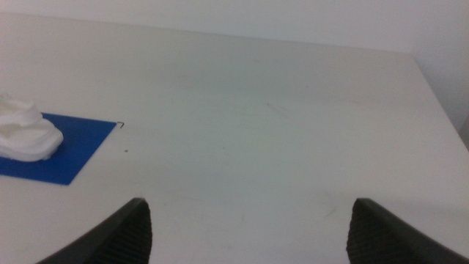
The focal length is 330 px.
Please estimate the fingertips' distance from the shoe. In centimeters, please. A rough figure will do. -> The shoe is 29 centimeters away.
